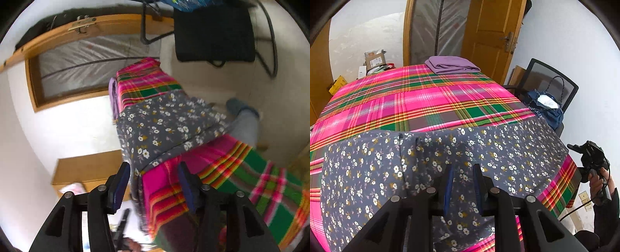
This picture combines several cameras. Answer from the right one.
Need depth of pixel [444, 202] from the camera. 0.067 metres
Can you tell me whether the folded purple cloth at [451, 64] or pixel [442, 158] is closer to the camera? pixel [442, 158]
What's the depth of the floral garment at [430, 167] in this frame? 0.162 metres
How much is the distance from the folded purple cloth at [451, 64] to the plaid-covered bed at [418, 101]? 0.281 metres
